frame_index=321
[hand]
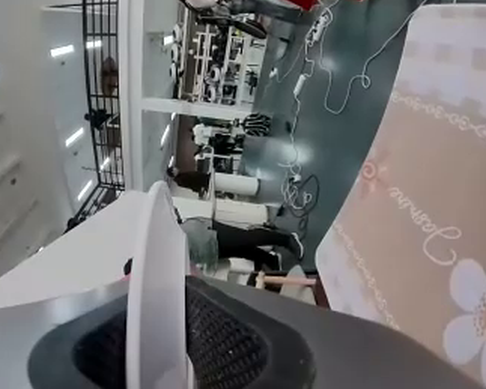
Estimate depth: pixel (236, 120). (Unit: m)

Its depth is about 3.31 m.

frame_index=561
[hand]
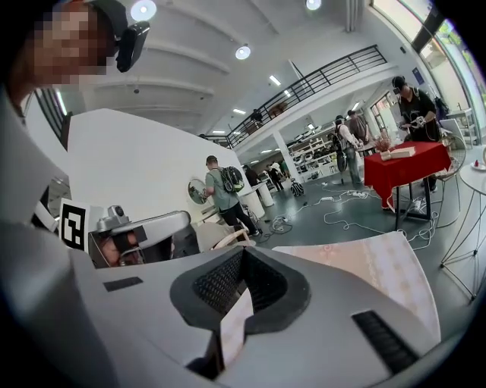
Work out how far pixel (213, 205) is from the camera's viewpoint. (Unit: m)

It's about 2.46 m away.

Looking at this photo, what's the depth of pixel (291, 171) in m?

Its depth is about 4.12 m.

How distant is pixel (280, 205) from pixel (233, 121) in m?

About 6.87 m.

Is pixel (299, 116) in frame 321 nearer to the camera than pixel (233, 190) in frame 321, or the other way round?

Pixel (299, 116) in frame 321 is closest.

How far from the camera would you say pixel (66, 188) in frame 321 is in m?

I'd say 5.39 m.

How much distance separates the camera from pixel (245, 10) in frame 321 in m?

2.10 m, roughly.

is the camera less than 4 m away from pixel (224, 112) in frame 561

no

